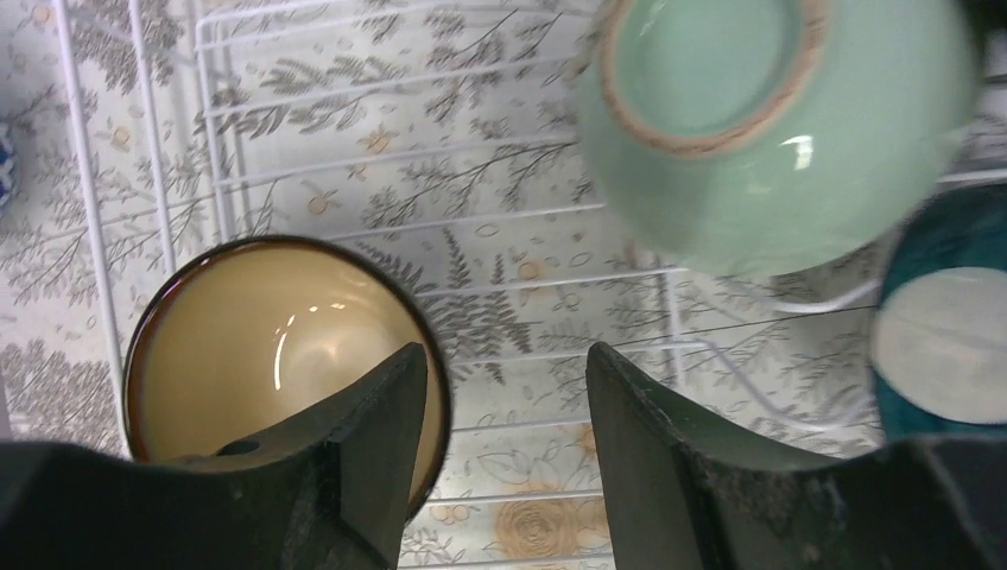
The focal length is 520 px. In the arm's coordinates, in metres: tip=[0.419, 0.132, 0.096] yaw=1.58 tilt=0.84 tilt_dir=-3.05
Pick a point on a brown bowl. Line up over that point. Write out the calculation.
Brown bowl: at (278, 317)
Going straight down, the gripper lands at: (526, 322)
Offset right in the image ≈ -0.084 m
Offset up in the image ≈ 0.008 m
Image right, in the arm's axes = (cos(yaw), sin(yaw)) = (cos(1.58), sin(1.58)) = (-0.009, 1.000)
Image up, in the arm's axes = (-sin(yaw), cos(yaw)) = (-1.000, -0.009)
Move = offset right · image right + offset up · image up = -0.084 · (-0.009, 1.000) + 0.008 · (-1.000, -0.009) = (-0.007, -0.084) m
Target = tip + move = (0.419, 0.132) + (-0.007, -0.084) = (0.412, 0.048) m
Distance to move = √((-0.007)² + (-0.084)²) = 0.084 m
Lined up to begin with (within 0.02 m)? 0.084 ≥ 0.02, so no
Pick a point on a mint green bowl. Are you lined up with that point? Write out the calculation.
Mint green bowl: at (774, 112)
Going straight down, the gripper lands at: (526, 322)
Offset right in the image ≈ 0.064 m
Offset up in the image ≈ 0.060 m
Image right, in the arm's axes = (cos(yaw), sin(yaw)) = (cos(1.58), sin(1.58)) = (-0.009, 1.000)
Image up, in the arm's axes = (-sin(yaw), cos(yaw)) = (-1.000, -0.009)
Move = offset right · image right + offset up · image up = 0.064 · (-0.009, 1.000) + 0.060 · (-1.000, -0.009) = (-0.061, 0.063) m
Target = tip + move = (0.419, 0.132) + (-0.061, 0.063) = (0.358, 0.195) m
Distance to move = √((-0.061)² + 0.063²) = 0.088 m
Lined up (within 0.02 m)? 0.088 ≥ 0.02, so no
